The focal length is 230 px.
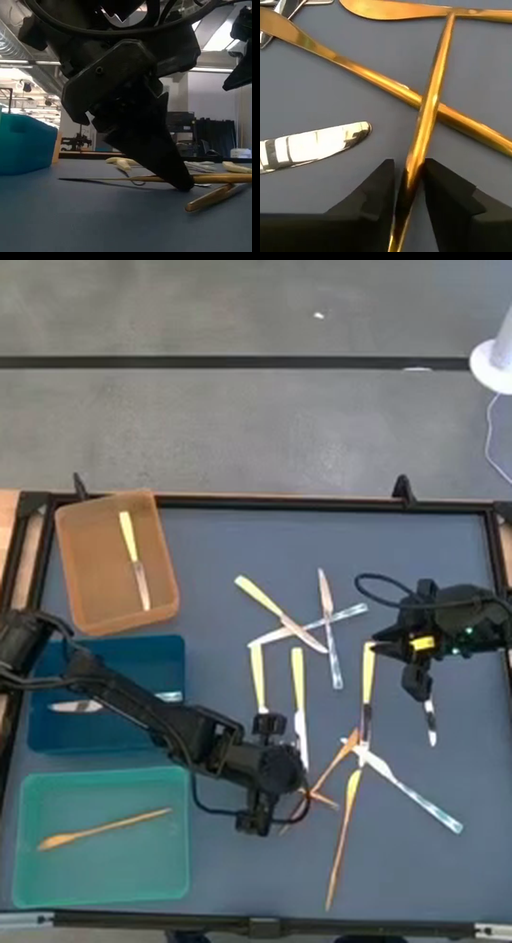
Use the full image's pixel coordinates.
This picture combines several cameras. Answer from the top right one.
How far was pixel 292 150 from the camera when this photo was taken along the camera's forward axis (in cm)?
11.1

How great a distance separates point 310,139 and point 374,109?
0.04 m

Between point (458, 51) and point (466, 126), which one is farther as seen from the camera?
point (458, 51)

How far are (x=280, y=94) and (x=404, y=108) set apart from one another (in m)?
0.07

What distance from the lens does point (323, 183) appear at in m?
0.11

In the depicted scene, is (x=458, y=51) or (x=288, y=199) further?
(x=458, y=51)

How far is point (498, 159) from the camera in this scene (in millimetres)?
109

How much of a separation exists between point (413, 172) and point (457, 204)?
0.03m

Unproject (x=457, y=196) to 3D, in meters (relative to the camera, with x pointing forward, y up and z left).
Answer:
(0.068, -0.021, -0.022)

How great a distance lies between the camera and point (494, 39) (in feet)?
0.42

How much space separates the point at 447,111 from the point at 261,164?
0.09 m

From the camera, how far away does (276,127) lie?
11.6cm

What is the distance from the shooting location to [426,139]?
0.10m

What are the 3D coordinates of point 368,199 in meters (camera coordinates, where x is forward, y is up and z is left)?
(0.066, -0.021, 0.005)

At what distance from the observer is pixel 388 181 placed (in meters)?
0.08

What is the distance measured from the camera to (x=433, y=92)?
0.10m

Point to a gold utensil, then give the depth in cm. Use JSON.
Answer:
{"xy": [437, 77], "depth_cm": 10.8}
